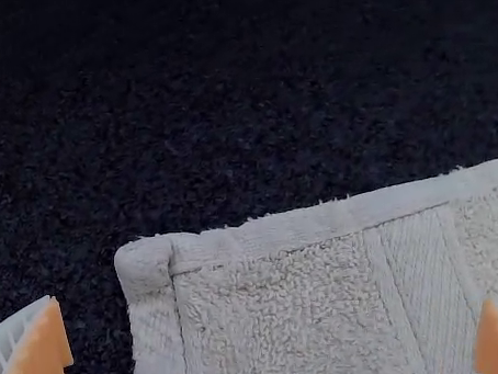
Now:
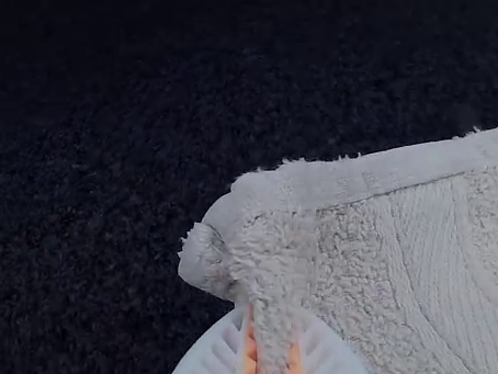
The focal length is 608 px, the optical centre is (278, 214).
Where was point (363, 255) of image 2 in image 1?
moved
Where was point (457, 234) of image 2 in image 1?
moved
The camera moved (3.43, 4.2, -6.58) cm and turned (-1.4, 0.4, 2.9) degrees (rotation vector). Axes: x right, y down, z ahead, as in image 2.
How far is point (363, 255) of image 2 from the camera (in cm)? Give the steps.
In image 1: it moved, so can't triangulate
Depth: about 13.3 cm
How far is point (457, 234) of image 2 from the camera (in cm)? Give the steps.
In image 1: it moved, so can't triangulate
Depth: about 14.0 cm
